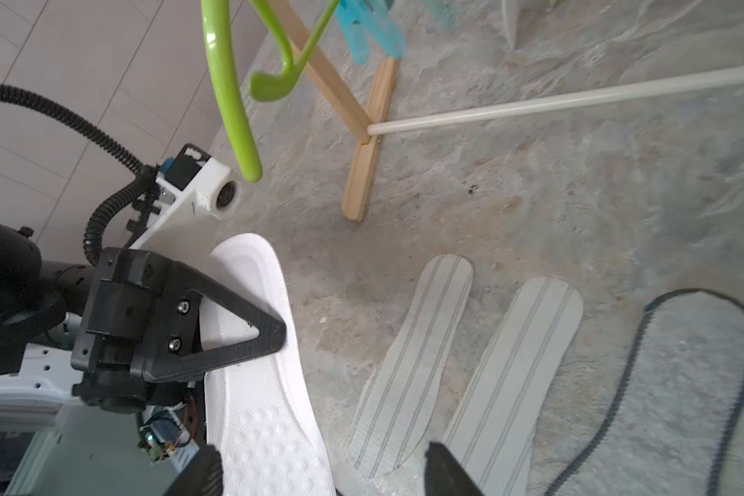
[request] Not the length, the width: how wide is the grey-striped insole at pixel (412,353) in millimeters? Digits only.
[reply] 58
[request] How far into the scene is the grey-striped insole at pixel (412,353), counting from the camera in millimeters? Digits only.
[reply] 384
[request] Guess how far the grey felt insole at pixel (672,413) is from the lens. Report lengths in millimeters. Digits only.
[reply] 264
